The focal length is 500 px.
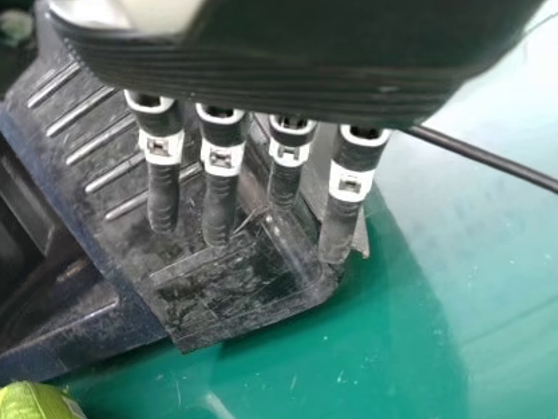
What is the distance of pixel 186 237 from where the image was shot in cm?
24.7

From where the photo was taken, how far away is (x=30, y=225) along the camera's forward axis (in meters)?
0.649

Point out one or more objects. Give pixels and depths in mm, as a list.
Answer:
- oven (245, 283): 254 mm

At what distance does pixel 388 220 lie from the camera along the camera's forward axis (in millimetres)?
316

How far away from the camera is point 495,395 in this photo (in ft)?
0.533

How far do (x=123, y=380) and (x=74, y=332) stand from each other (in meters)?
0.050

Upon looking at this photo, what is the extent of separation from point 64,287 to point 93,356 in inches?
5.04

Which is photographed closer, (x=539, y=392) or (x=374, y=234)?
(x=539, y=392)

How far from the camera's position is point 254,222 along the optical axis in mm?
239

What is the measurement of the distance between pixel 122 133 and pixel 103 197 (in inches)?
1.49

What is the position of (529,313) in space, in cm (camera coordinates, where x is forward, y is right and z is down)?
(18.6, 10.2, 4.2)

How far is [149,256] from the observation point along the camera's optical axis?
0.838 feet

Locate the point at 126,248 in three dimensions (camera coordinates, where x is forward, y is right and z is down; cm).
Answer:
(25.6, -8.1, 2.0)

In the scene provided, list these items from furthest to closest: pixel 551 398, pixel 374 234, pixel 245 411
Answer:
pixel 374 234, pixel 245 411, pixel 551 398

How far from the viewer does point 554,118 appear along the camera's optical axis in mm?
313

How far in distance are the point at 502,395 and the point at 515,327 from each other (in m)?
0.034

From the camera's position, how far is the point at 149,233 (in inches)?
9.83

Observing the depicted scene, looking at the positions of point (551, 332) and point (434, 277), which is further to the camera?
point (434, 277)
